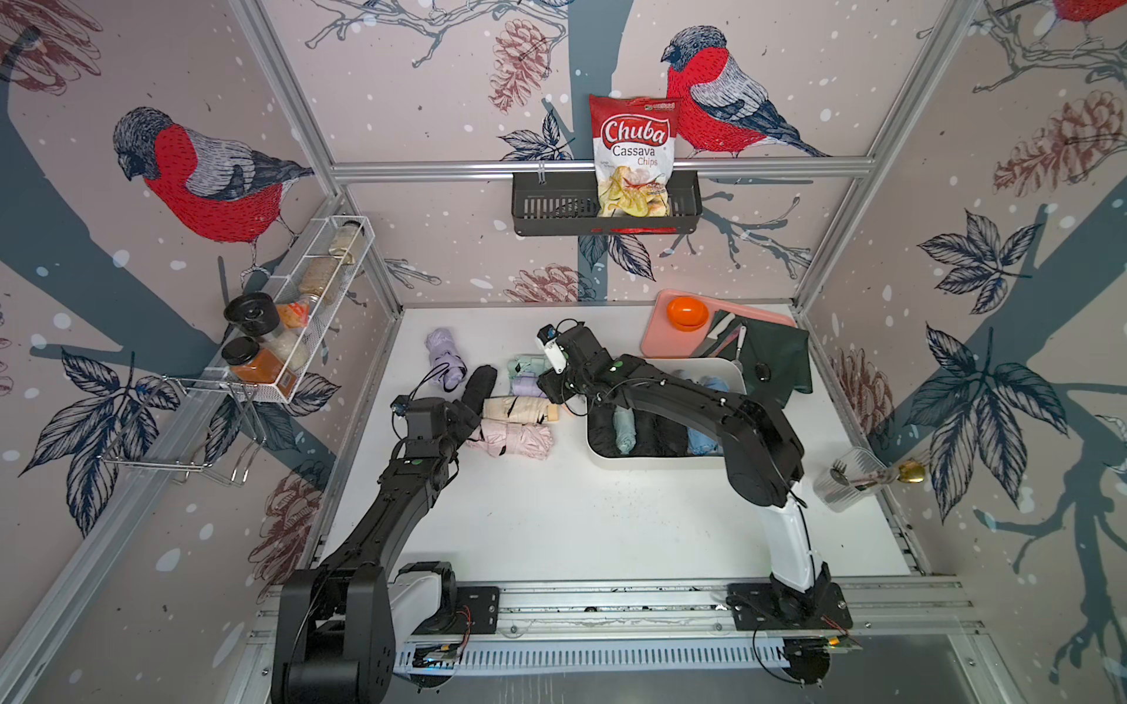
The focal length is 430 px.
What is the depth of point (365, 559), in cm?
44.9
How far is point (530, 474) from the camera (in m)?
0.91
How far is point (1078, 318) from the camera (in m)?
0.58
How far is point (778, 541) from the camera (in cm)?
60.2
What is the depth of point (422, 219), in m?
1.08
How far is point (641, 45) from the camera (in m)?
0.80
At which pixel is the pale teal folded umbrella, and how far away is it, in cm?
(626, 435), 89.6 cm
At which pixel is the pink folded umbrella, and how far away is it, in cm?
(499, 439), 90.8 cm
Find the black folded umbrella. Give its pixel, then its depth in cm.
(649, 426), 92.4 cm
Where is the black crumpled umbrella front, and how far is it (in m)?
(671, 434), 0.911 m
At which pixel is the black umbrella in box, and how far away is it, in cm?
(600, 419), 92.6 cm
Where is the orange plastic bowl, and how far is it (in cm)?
(684, 314), 115.0 cm
